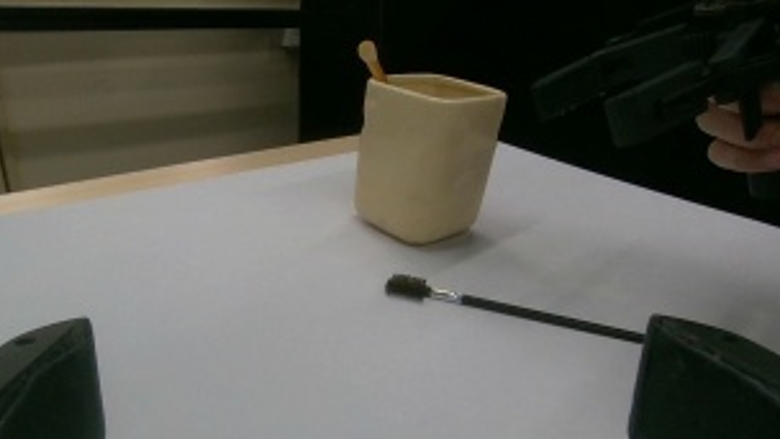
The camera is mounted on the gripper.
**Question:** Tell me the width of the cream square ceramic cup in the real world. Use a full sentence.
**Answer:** Width-wise, the cream square ceramic cup comes in at 98 mm.

